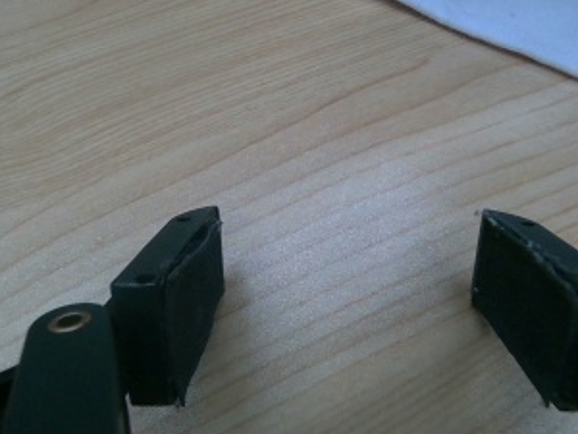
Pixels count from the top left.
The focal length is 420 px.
In camera coordinates, the surface at <563, 425> has a depth of 9 centimetres.
Seen from the camera, the surface at <505, 124> lies at a depth of 13 centimetres.
In the depth comparison of the surface at <447, 286> and the surface at <280, 130>, the closer one is the surface at <447, 286>.
Of the surface at <503, 74> and the surface at <532, 332>, the one farther from the camera is the surface at <503, 74>.
The estimated distance from the surface at <532, 332> to the surface at <447, 286> is 3 centimetres.
In the real scene, the surface at <563, 425> and the surface at <505, 124> are separated by 9 centimetres, point to point.
The real-world distance between the surface at <280, 130> and the surface at <503, 74> is approximately 8 centimetres.
In this image, the depth of the surface at <411, 384> is roughly 9 centimetres.
